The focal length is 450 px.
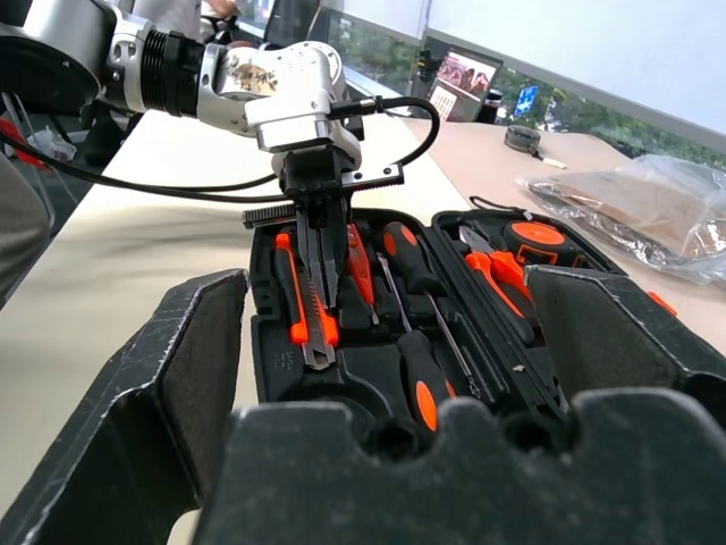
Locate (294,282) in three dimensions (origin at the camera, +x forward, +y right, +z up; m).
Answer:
(0.296, -0.043, -0.008)

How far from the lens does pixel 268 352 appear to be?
249 mm

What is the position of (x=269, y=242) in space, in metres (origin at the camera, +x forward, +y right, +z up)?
(0.333, -0.067, 0.020)

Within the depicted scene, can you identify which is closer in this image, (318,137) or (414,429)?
(414,429)

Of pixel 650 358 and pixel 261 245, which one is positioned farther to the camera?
pixel 261 245

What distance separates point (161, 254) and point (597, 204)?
431mm

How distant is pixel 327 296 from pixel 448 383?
9.2 centimetres

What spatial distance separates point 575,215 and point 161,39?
0.421 meters

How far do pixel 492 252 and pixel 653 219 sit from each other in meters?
0.213

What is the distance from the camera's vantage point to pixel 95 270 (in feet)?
1.031

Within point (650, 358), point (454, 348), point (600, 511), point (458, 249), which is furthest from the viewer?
point (458, 249)

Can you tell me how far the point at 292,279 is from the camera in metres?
0.298

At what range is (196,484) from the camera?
0.066m

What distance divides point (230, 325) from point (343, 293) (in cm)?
20.9

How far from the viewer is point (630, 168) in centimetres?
58.3

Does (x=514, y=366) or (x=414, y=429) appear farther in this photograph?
(x=514, y=366)

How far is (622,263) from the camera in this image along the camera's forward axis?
43.0 cm

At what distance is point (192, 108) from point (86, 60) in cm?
6.7

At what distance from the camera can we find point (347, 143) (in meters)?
0.303

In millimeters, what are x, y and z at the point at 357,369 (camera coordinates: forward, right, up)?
(246, -1, -55)

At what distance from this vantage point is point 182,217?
1.279ft

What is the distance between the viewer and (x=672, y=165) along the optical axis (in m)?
0.531

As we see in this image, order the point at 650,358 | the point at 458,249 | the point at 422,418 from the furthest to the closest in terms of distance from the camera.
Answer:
the point at 458,249 → the point at 422,418 → the point at 650,358
